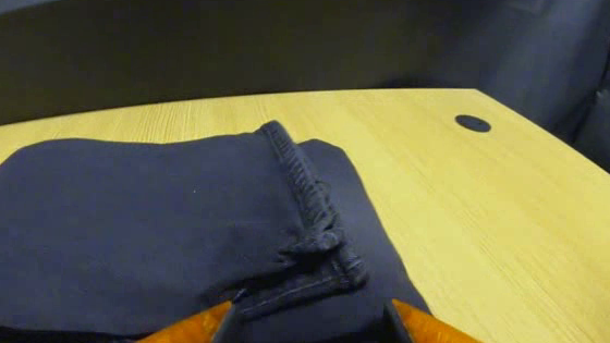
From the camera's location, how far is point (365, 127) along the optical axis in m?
0.38

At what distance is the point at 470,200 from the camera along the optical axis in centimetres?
27.7

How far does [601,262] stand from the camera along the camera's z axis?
0.21 meters

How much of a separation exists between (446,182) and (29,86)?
1.608 feet

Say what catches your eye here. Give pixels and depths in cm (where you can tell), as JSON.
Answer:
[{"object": "light wooden table", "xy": [531, 233], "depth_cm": 24.2}, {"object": "dark jeans", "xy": [137, 243]}]

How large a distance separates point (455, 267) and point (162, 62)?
0.39 metres

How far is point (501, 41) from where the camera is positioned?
1.581 ft

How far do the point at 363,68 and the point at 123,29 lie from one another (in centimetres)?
31.0

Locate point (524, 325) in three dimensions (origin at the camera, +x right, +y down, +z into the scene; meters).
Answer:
(0.138, 0.111, 0.169)

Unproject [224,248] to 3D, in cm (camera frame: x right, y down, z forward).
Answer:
(-4.8, 5.2, 19.9)

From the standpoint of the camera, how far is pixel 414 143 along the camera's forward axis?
35.7 cm

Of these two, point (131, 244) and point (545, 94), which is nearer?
point (131, 244)

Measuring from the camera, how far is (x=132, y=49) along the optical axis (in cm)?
35.1

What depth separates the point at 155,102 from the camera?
411 millimetres

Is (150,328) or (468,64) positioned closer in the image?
(150,328)

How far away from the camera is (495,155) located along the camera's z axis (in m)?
0.35

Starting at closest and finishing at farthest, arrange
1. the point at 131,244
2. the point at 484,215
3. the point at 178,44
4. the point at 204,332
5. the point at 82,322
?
the point at 204,332 → the point at 82,322 → the point at 131,244 → the point at 484,215 → the point at 178,44

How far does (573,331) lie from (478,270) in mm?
91
